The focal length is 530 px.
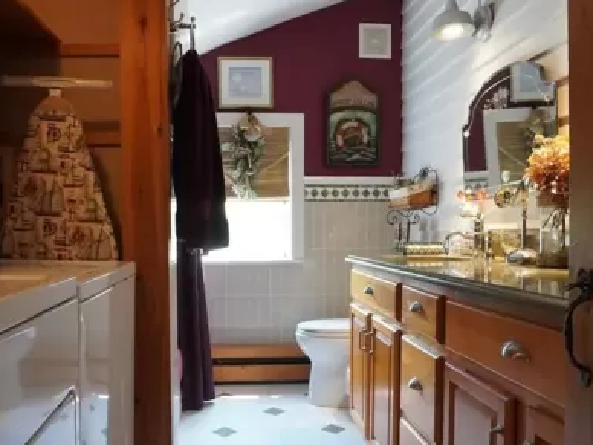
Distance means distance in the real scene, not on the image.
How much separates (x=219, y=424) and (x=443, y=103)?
87.2 inches

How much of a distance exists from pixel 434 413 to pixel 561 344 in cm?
69

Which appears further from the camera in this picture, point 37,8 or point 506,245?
point 506,245

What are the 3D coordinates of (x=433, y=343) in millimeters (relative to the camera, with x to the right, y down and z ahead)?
(421, 379, 1671)

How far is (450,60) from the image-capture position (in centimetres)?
308

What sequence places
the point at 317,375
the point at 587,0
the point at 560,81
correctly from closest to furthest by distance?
the point at 587,0 → the point at 560,81 → the point at 317,375

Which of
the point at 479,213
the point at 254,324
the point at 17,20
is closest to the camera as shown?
the point at 17,20

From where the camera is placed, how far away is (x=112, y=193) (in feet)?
5.56

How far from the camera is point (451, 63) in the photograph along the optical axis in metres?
3.05

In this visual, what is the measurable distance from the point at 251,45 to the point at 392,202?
4.92 feet

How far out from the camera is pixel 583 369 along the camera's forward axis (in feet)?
2.85

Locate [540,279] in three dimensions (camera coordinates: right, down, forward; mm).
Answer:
(627, 151, 1427)

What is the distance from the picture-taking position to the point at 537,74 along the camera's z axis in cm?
217

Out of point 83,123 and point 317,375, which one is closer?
point 83,123

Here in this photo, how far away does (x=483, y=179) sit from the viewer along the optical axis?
2.63m

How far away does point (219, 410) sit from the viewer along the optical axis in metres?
3.07

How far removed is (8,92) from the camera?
1659mm

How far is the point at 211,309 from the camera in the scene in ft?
12.2

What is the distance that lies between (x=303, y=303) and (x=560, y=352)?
282cm

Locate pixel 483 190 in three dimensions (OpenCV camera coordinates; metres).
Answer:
(0.87, -0.14, 2.59)

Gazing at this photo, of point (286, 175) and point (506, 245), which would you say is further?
point (286, 175)

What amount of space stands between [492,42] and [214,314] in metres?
2.39

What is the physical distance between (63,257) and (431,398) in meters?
1.20
